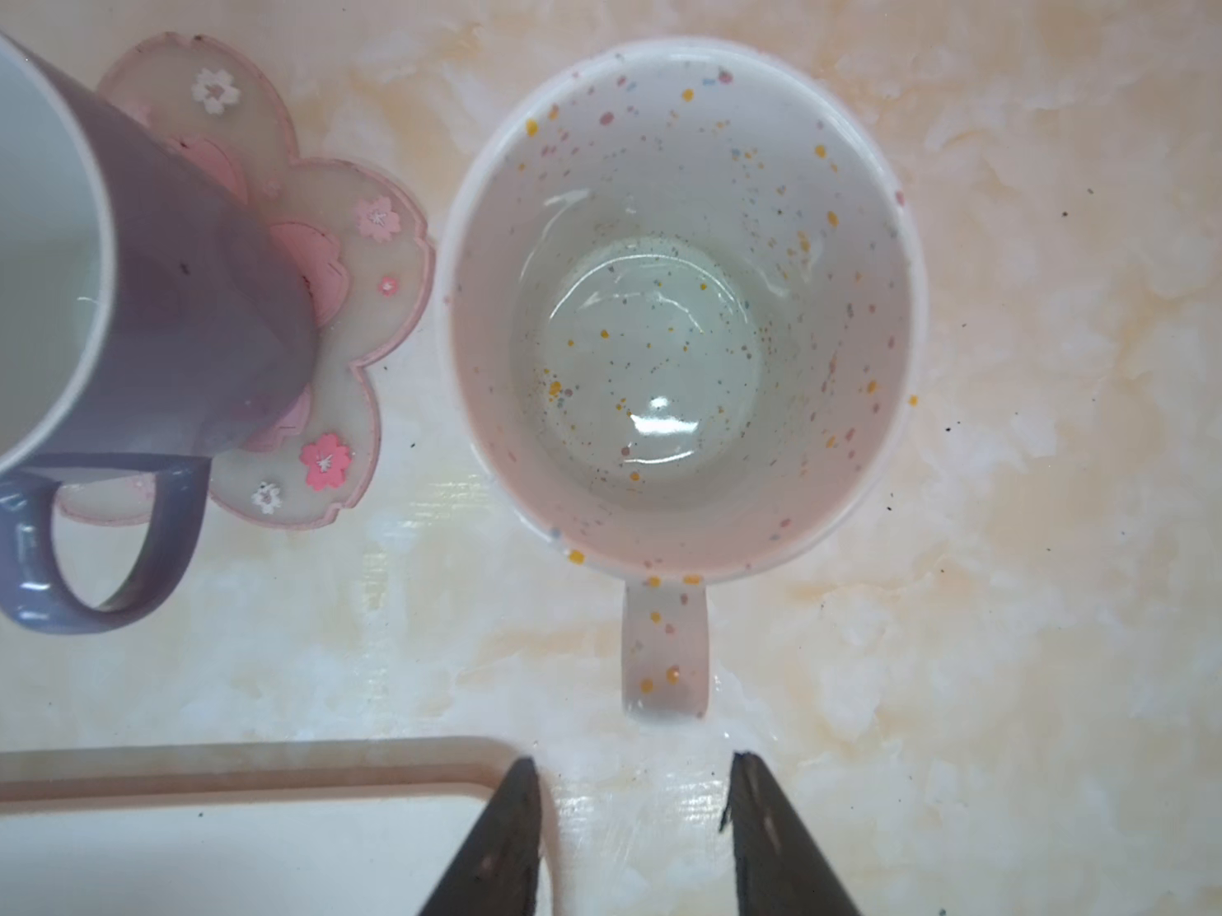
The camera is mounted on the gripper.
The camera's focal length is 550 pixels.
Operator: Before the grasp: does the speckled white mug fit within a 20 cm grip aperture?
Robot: Yep
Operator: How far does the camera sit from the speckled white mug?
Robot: The speckled white mug sits about 19.6 cm away.
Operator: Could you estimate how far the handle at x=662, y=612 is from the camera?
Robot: Depth: 11.4 cm.
